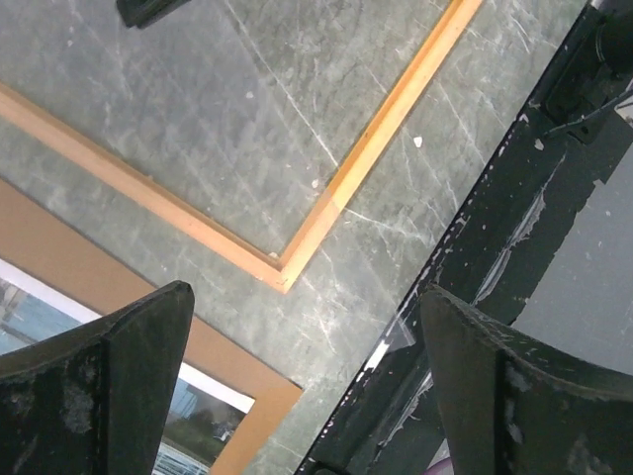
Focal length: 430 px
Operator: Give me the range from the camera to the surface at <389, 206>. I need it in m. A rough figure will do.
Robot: 0.41 m.
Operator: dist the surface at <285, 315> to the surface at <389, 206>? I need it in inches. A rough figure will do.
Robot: 6 in.
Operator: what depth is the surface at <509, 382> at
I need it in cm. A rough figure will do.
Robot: 8 cm.
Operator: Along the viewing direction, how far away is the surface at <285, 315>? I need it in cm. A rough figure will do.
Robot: 40 cm.
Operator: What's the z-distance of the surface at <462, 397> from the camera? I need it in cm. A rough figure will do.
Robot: 10 cm.
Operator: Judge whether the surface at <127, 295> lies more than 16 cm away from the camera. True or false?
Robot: True.
